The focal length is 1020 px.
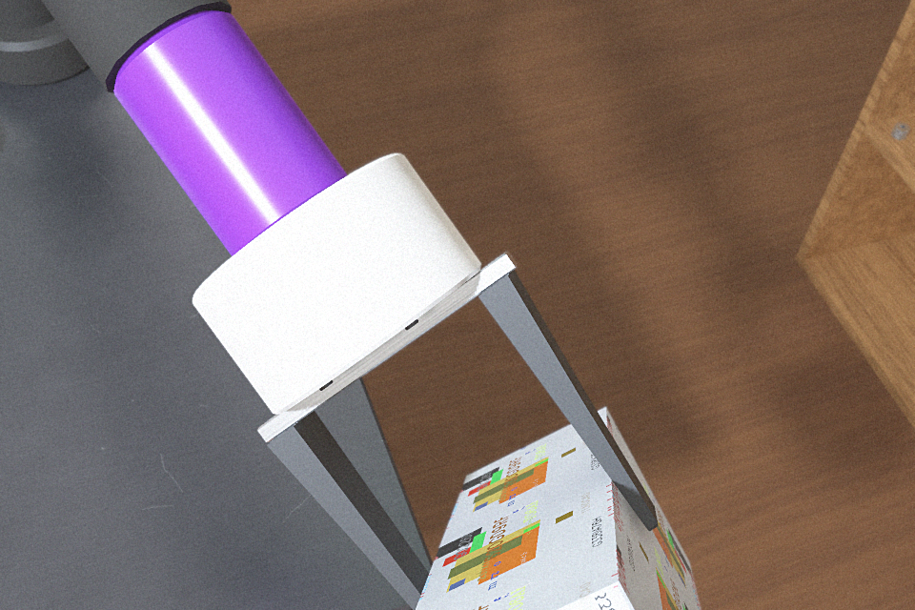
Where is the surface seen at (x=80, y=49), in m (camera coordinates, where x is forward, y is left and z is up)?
(0.324, 0.120, 0.082)

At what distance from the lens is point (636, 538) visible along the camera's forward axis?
1.027 ft

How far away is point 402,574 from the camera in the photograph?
0.339m

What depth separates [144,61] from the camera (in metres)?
0.312

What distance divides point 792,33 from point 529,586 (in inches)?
72.97

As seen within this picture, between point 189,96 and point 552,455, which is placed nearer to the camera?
point 189,96

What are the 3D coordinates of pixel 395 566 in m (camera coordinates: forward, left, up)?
(0.339, 0.021, -0.087)

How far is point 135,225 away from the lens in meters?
0.607

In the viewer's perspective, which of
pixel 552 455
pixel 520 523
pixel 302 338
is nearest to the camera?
pixel 302 338

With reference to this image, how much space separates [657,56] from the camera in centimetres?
186.0

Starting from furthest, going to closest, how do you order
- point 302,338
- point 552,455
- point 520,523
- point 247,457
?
point 247,457, point 552,455, point 520,523, point 302,338

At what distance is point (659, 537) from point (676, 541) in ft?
0.170

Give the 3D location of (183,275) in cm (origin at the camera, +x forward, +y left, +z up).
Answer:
(58.3, 15.7, 1.7)

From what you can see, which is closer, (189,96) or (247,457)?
(189,96)

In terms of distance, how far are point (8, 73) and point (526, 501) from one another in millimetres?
503

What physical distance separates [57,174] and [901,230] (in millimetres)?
1314

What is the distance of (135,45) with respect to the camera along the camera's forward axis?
312mm

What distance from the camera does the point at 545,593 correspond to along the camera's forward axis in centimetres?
26.4

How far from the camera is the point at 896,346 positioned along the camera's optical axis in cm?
143.7

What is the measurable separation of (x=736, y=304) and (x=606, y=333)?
20.6 centimetres

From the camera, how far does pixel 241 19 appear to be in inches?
74.01

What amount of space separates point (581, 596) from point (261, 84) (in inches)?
7.20

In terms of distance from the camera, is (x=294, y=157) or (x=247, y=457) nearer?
(x=294, y=157)
